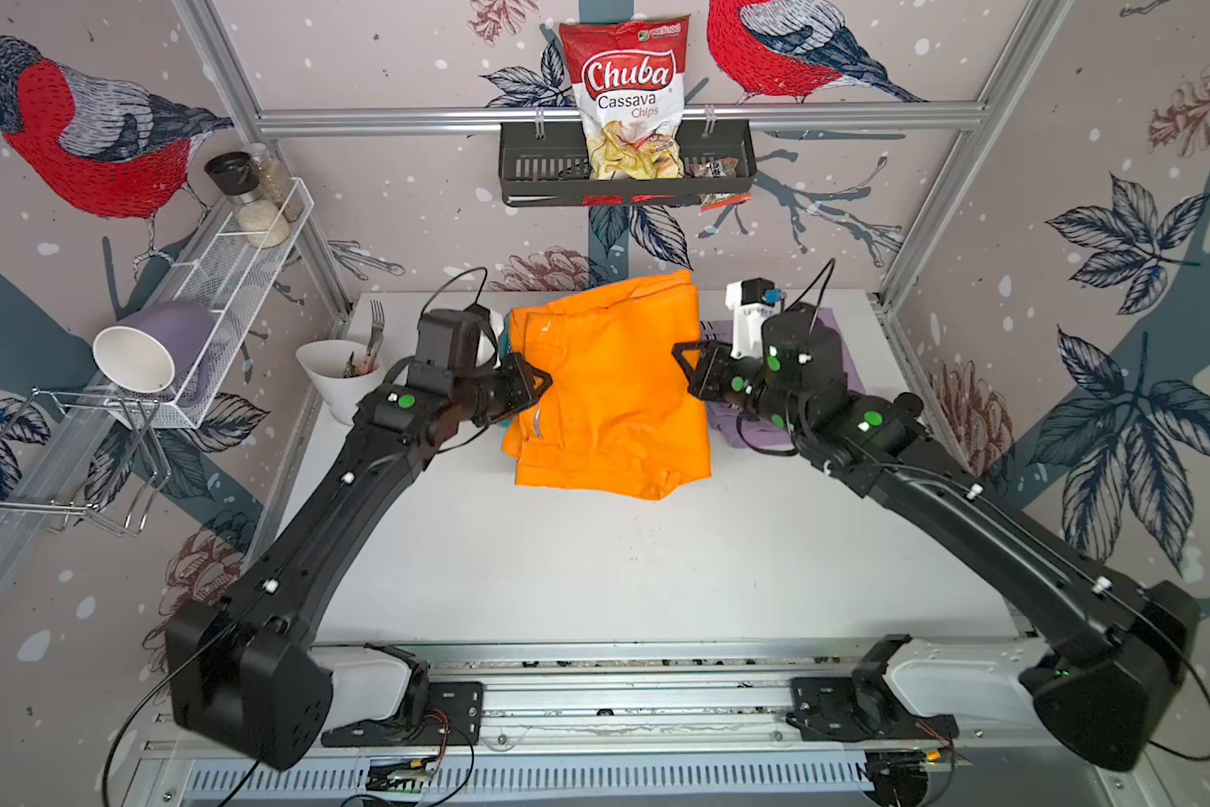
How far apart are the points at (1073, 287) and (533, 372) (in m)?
0.756
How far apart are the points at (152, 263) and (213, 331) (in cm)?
17.5
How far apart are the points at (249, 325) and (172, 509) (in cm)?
28.2
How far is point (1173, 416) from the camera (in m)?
0.673
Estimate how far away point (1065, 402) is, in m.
0.822
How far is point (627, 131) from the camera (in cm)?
86.4
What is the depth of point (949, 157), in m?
1.018
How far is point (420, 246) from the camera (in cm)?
118.1
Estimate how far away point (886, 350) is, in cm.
116.1
